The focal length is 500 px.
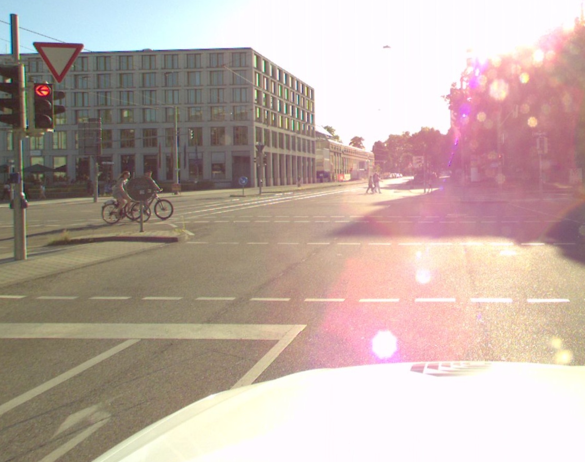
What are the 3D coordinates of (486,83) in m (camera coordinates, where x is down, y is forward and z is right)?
(-13.97, 44.66, 18.34)

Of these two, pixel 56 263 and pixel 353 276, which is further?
pixel 56 263

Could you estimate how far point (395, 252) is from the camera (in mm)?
10086

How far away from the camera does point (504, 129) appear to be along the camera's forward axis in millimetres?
40534

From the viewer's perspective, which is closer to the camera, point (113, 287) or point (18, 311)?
point (18, 311)

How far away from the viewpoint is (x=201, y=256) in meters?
10.7

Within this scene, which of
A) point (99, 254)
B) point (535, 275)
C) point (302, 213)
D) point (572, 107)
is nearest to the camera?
point (535, 275)

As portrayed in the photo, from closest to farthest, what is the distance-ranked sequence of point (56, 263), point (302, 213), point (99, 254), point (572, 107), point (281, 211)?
point (56, 263) → point (99, 254) → point (302, 213) → point (281, 211) → point (572, 107)

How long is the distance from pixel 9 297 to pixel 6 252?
5.76 meters

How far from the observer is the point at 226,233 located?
47.7ft

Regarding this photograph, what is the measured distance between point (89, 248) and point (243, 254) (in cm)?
348

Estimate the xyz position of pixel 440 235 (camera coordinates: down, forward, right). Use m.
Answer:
(0.17, 12.34, 3.69)

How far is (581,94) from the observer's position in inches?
1423

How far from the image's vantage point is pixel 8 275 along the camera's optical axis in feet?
31.5

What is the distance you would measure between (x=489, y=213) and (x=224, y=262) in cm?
1171

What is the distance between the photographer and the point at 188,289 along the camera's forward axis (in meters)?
7.73

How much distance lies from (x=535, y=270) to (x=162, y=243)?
8.42m

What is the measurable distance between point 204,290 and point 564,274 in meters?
5.22

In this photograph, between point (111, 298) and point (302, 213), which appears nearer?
point (111, 298)

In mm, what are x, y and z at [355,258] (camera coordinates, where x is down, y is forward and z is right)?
(510, 9454, 1189)

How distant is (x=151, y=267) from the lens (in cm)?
989

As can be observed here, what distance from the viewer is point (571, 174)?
4090cm

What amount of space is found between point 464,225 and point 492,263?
21.2ft
